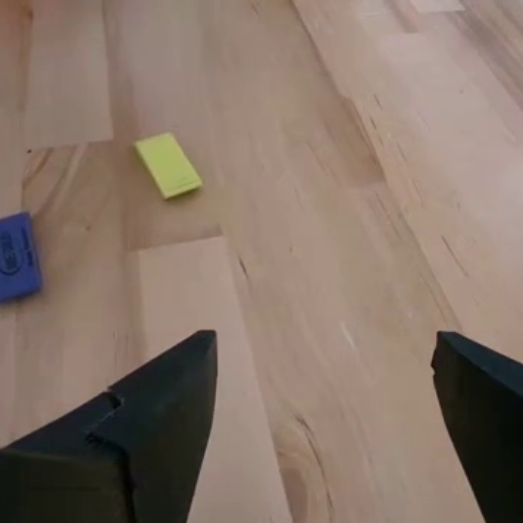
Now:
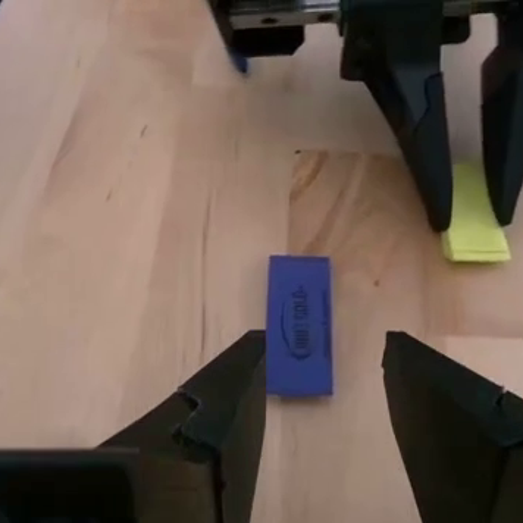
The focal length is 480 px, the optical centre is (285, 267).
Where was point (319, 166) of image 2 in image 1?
[46, 158]
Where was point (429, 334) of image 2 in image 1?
[127, 252]
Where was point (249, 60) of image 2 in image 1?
out of view
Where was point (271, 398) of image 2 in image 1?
[8, 317]
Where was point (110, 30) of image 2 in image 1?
out of view
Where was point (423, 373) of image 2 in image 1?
on the gripper
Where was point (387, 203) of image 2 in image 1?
[98, 174]
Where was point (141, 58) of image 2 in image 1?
out of view
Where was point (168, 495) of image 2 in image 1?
on the gripper
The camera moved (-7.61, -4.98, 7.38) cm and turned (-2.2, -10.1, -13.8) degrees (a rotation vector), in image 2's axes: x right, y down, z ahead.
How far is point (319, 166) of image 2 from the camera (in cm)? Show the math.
Match in image 1: (46, 158)
Lens distortion: small
With the camera's turn undone = (46, 158) rotated by (2.2, 10.1, 13.8) degrees = (174, 105)
Parallax in x = 174 - 319 = -145 px
Pixels from centre = 174 - 285 = -111 px
Depth = (focal length * move right - pixels from centre * move ahead) / parallax = (480 * (-7.61) - (-111) * 7.38) / (-145) = (-3652.8 - (-819.18)) / (-145) = -2833.62 / (-145) = 19.5 cm
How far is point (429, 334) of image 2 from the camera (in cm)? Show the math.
Match in image 1: (127, 252)
Lens distortion: small
With the camera's turn undone = (127, 252) rotated by (2.2, 10.1, 13.8) degrees = (225, 209)
Parallax in x = 225 - 429 = -204 px
Pixels from centre = 225 - 285 = -60 px
Depth = (focal length * move right - pixels from centre * move ahead) / parallax = (480 * (-7.61) - (-60) * 7.38) / (-204) = (-3652.8 - (-442.8)) / (-204) = -3210 / (-204) = 15.7 cm
